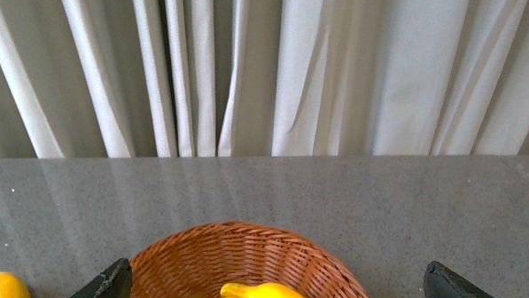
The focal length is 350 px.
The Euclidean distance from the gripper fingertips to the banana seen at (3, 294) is 352 mm.
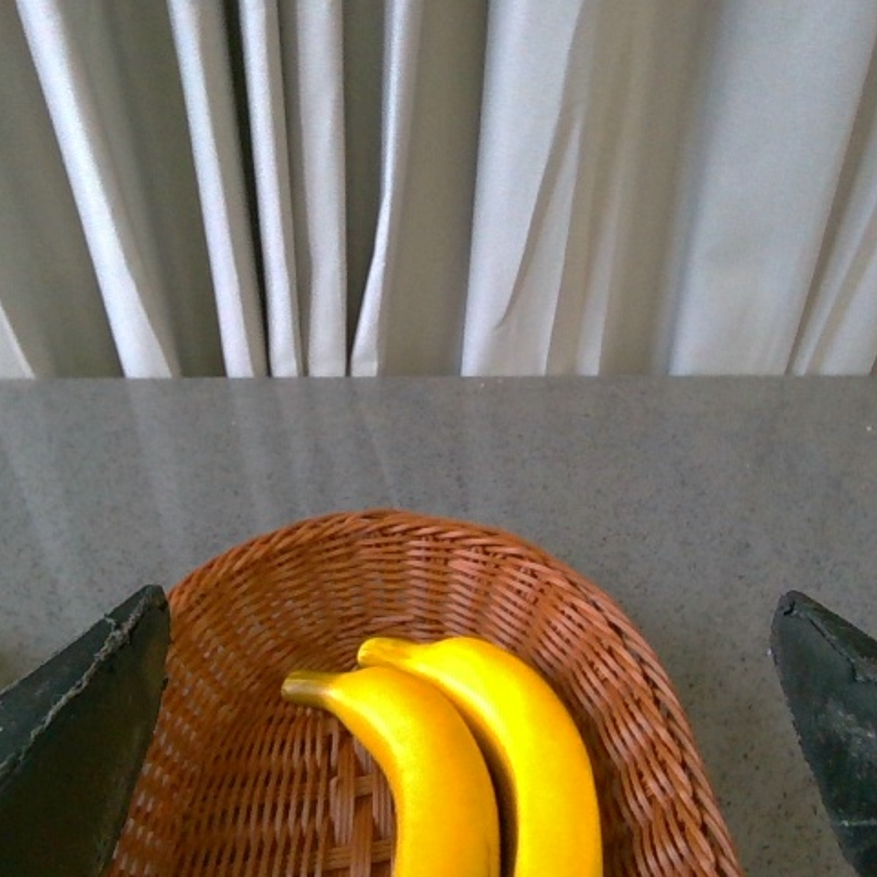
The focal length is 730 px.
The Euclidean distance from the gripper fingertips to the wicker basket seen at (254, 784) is 251 mm.
